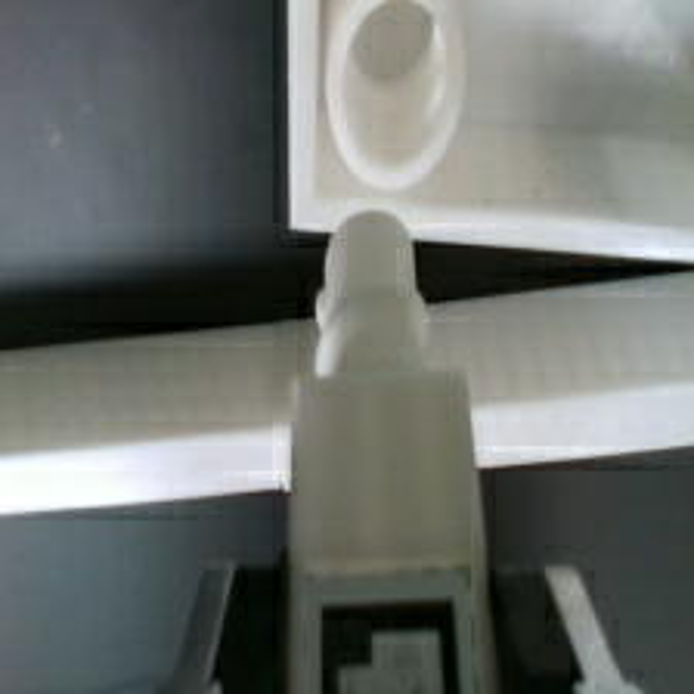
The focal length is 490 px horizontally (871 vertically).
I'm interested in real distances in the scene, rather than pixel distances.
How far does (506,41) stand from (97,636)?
289mm

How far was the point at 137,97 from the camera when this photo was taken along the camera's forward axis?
15.0 centimetres

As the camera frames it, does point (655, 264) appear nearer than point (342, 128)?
No

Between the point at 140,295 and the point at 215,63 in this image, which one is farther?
the point at 140,295

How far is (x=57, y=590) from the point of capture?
0.886ft

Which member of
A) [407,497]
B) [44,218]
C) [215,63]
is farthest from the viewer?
[44,218]

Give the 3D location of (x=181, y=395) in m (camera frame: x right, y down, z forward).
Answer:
(-0.062, 0.011, 0.178)

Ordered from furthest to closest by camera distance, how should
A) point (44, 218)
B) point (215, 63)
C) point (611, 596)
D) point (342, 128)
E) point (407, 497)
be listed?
point (611, 596)
point (44, 218)
point (215, 63)
point (342, 128)
point (407, 497)

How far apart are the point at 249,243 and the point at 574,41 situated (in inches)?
4.31

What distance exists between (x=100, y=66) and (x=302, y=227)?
68 millimetres

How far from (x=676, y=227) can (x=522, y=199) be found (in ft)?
0.145

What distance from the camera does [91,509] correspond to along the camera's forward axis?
240mm

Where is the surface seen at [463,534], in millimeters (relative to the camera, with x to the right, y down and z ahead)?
(16, 16, 73)

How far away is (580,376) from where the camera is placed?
0.562ft

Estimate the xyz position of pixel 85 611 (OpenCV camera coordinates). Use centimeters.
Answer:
(-15.2, 8.7, 28.1)

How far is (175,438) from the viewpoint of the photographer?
6.77 inches

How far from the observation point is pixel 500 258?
0.585ft

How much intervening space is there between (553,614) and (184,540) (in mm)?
217

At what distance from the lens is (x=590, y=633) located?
0.235 ft

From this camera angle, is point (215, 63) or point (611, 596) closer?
point (215, 63)

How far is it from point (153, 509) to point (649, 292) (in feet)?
0.731

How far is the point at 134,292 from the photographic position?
0.598 ft

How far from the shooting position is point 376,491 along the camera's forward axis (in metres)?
0.075
